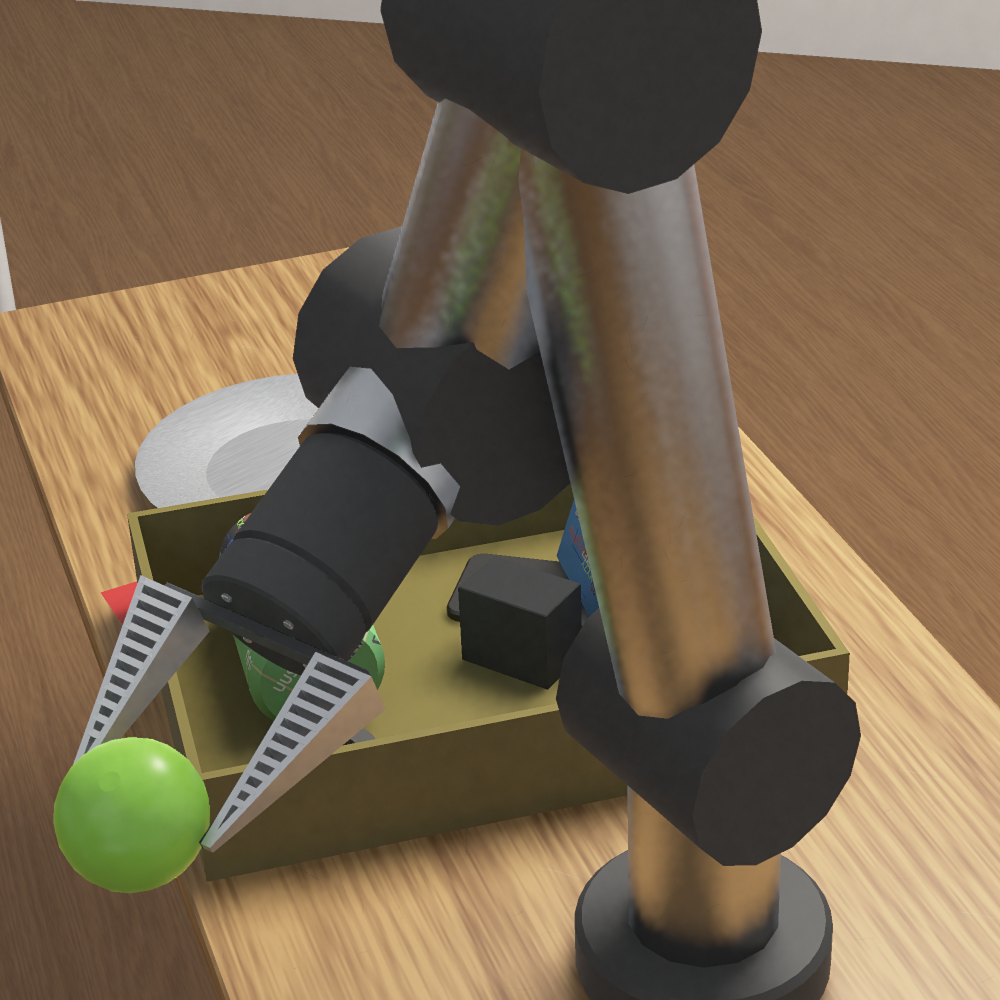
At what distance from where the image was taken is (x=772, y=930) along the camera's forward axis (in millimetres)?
1194

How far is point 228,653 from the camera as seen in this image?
1.490 meters

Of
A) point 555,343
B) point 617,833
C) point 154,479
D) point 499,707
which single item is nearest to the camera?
point 555,343

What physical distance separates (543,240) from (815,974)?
46.3 centimetres

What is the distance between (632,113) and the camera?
2.836ft

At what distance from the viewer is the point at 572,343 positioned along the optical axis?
0.958 metres

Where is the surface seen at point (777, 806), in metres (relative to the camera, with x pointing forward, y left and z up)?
(1.110, -0.139, -0.153)

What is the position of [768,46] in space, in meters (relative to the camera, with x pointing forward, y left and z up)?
(4.100, -0.495, 0.836)

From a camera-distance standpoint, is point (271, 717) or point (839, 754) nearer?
point (839, 754)

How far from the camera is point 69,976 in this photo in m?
2.118

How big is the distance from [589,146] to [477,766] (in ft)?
1.775

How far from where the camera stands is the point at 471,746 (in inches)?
51.28

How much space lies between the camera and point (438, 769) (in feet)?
4.281

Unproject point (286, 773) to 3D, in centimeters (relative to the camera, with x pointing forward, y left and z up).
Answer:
(95.0, 9.1, -11.7)

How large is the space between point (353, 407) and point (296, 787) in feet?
1.135

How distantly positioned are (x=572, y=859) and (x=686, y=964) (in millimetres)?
143

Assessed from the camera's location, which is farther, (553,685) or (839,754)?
(553,685)

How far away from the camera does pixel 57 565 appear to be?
272.5 centimetres

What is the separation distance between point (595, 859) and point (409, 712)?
0.599ft

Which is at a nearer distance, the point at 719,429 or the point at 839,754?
the point at 719,429

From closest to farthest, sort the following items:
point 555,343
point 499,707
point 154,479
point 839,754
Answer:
point 555,343, point 839,754, point 499,707, point 154,479

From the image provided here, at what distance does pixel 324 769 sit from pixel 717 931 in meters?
0.255

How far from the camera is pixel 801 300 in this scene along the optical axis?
3.253 meters
